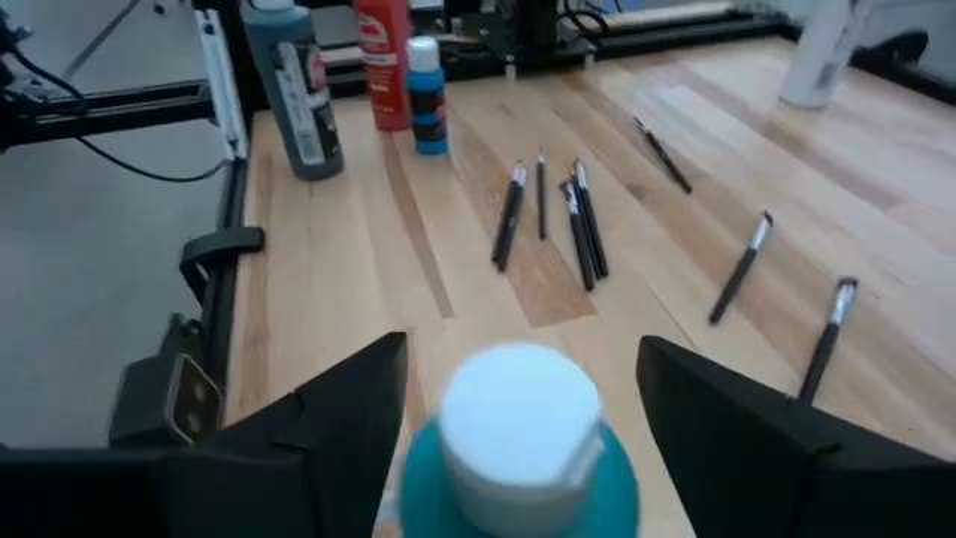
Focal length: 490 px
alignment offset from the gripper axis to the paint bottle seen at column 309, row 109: left by 5.9 in, up by 1.6 in
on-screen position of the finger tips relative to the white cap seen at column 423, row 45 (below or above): below
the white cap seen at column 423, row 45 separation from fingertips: 14.7 in
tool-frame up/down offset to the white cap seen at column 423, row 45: up by 3.6 in
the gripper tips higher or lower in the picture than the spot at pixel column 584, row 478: higher
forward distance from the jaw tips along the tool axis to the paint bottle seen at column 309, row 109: 12.7 in
